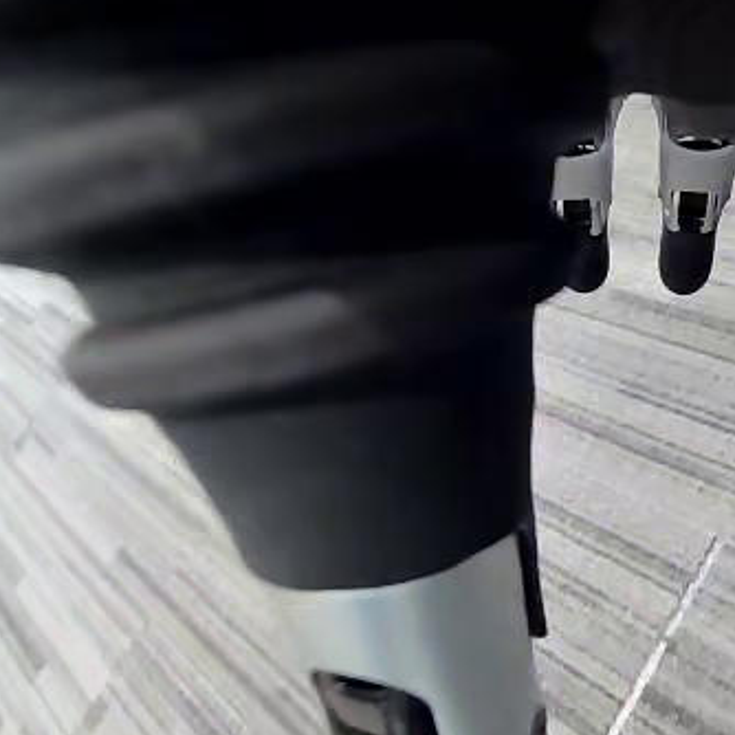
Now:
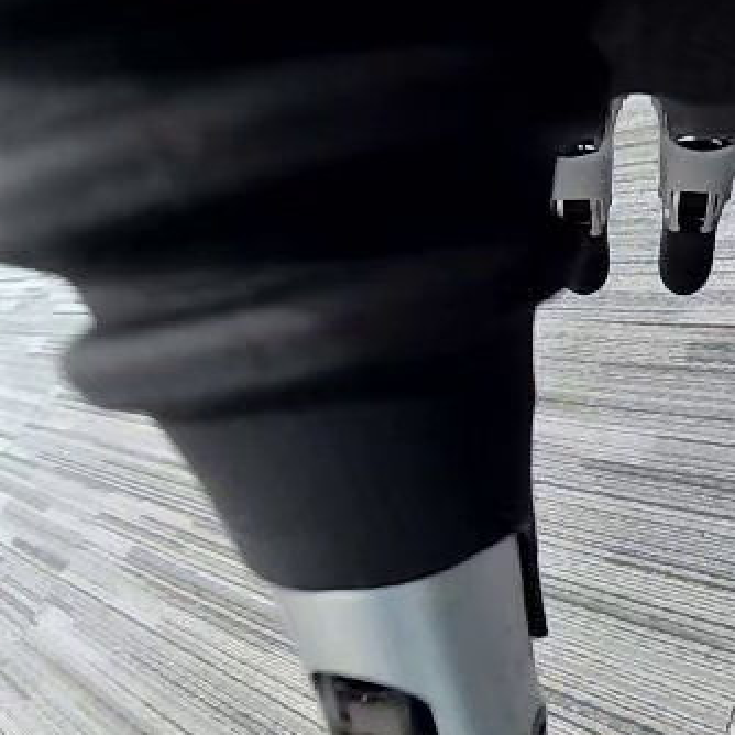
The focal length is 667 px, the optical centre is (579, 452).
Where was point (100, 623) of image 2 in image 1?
hidden
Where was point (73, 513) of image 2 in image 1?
hidden
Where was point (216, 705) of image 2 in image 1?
hidden
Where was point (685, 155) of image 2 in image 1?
on the gripper
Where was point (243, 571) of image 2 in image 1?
hidden
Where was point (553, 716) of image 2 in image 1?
[546, 524]
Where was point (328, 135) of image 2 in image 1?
on the gripper
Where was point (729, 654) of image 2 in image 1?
[720, 490]
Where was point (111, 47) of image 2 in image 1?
on the gripper
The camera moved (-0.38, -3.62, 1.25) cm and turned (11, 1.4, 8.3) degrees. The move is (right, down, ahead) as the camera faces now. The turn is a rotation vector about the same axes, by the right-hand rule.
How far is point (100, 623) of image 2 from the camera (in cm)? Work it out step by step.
Match in image 1: hidden, so can't triangulate
Depth ≈ 83.6 cm
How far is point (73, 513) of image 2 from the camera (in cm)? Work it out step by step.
Match in image 1: hidden, so can't triangulate
Depth ≈ 100.2 cm
